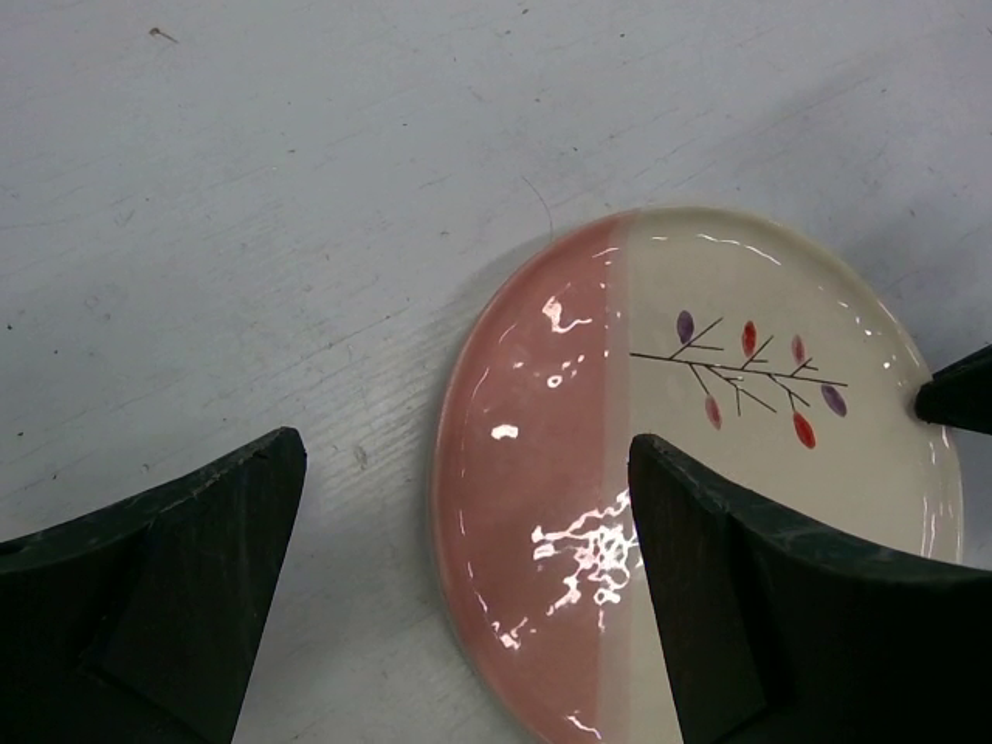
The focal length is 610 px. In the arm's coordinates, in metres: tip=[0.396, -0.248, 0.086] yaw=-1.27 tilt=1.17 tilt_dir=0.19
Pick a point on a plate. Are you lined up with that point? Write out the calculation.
Plate: at (707, 329)
Spot straight below the gripper: (421, 476)
Error right in the image: about 0.114 m
Error up in the image: about 0.062 m
Image right, in the arm's axes = (cos(yaw), sin(yaw)) = (cos(-1.27), sin(-1.27)) = (0.296, -0.955)
Image up, in the arm's axes = (-sin(yaw), cos(yaw)) = (0.955, 0.296)
Move = error right * image right + error up * image up = 0.114 * (0.296, -0.955) + 0.062 * (0.955, 0.296) = (0.093, -0.091) m
Target = tip + move = (0.396, -0.248) + (0.093, -0.091) = (0.489, -0.339) m
Length of the move = sqrt(0.093^2 + (-0.091)^2) = 0.130 m
Lined up (within 0.02 m)? 0.130 >= 0.02, so no
